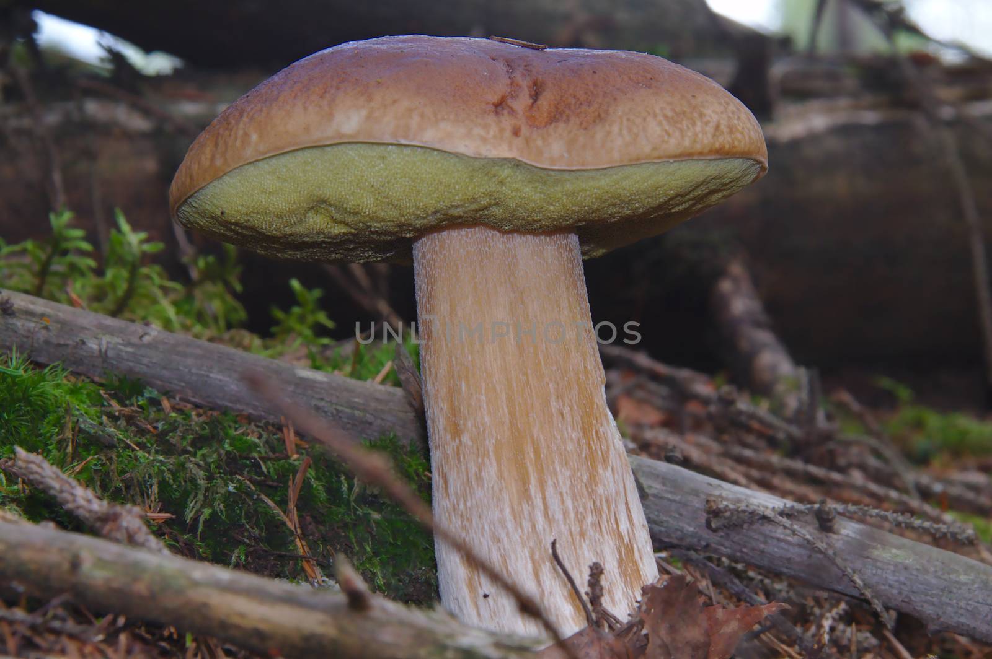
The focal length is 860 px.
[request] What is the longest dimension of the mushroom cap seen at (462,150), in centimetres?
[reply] 13.7
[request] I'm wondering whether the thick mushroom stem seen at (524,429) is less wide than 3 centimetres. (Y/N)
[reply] N
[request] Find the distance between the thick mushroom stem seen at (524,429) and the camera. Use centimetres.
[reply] 22.2
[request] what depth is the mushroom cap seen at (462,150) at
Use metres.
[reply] 0.187
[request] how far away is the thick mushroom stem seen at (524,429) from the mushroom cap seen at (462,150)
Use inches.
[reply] 2.9
